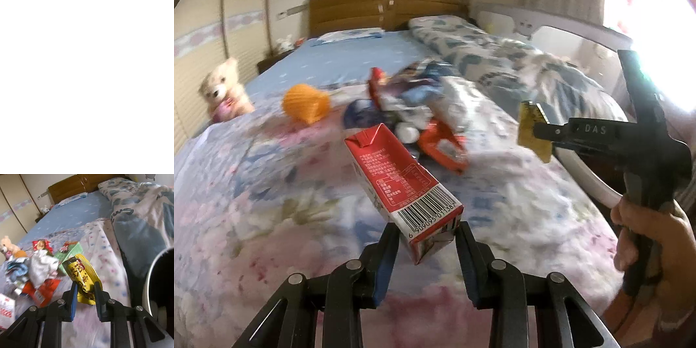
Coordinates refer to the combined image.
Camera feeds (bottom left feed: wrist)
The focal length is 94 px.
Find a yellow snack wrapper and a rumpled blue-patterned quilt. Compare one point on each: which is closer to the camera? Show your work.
Yellow snack wrapper: at (82, 273), depth ≈ 11.4 cm
Rumpled blue-patterned quilt: at (151, 213), depth ≈ 21.7 cm
Compare the depths: 11.4 < 21.7
Closer to the camera: yellow snack wrapper
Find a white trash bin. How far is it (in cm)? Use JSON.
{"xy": [148, 277], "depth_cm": 12.0}
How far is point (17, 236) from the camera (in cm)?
152.6
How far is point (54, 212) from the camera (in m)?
1.329
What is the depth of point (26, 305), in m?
0.187
